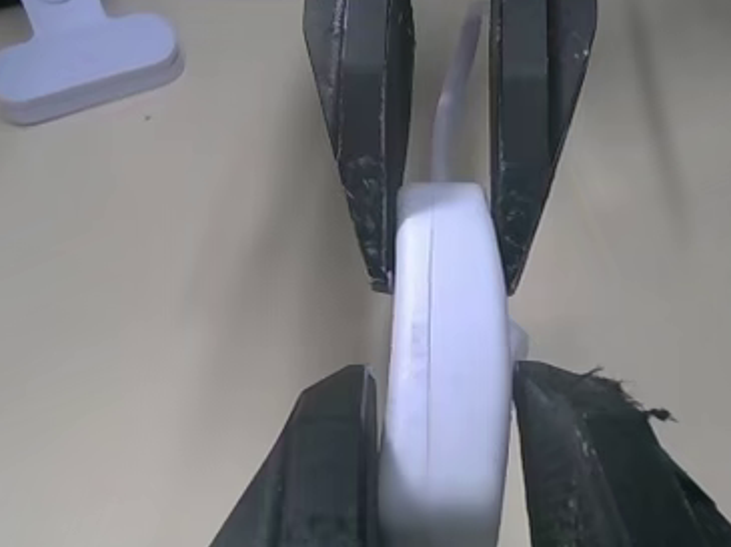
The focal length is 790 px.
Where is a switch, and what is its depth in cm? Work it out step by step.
Position in the image: (445, 345)
Endpoints: (390, 371), (512, 380)
Apparent span = sqrt((512 - 390)**2 + (380 - 371)**2) = 122 px
Real span ~ 1.4 cm
Distance = focal length * real span / apparent span = 790 * 1.4 / 122 = 9.1 cm
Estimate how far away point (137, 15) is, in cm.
32.4
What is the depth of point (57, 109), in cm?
30.0
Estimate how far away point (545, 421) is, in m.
0.08
